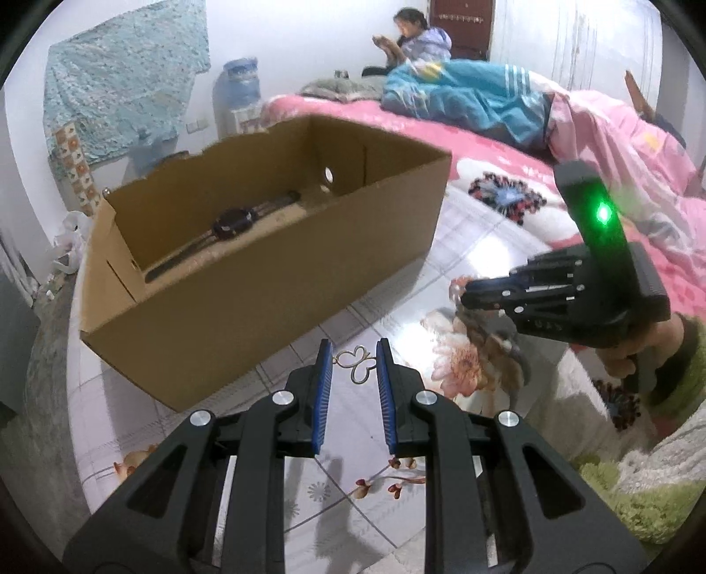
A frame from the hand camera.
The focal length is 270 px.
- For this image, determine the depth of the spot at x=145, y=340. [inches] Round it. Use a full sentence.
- From the lens, the spot at x=145, y=340 is about 4 inches away.
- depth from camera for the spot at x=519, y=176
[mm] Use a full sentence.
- From the viewpoint of this photo, the spot at x=519, y=176 is 381 millimeters away.
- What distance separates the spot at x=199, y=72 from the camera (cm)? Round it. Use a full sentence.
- The spot at x=199, y=72 sits 125 centimeters from the camera.
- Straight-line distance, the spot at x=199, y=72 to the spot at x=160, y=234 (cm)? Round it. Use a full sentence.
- The spot at x=160, y=234 lies at a distance from the spot at x=199, y=72 of about 195 centimeters.
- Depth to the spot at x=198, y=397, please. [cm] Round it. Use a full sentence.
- The z-distance from the camera to the spot at x=198, y=397 is 17 centimeters.
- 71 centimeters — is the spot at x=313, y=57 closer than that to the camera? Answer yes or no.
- no
